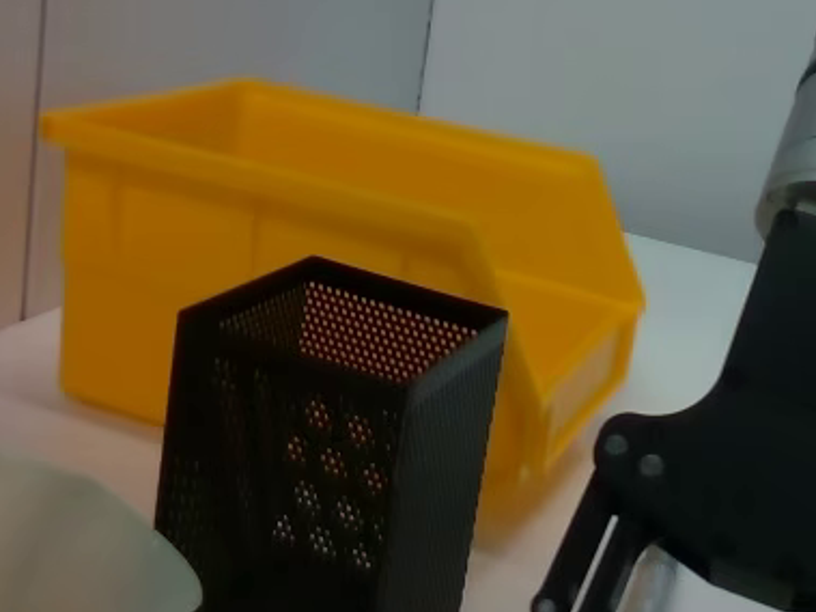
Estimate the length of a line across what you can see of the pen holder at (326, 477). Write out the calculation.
Real size ≈ 9.6 cm
Edges: (162, 450), (478, 493)
Apparent size = √((478 − 162)² + (493 − 450)²) = 319 px
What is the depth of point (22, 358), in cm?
58.6
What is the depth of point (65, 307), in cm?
53.7
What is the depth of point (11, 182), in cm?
60.0
